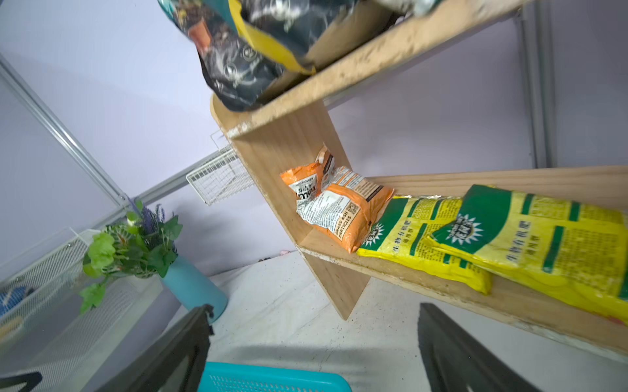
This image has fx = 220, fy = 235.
On which side should I place a label so it sits over the bag near (552, 244), right or left? -> Right
For the shortest reach from an image edge to the bag near (552, 244), should the arm enter from the right or left edge? -> Right
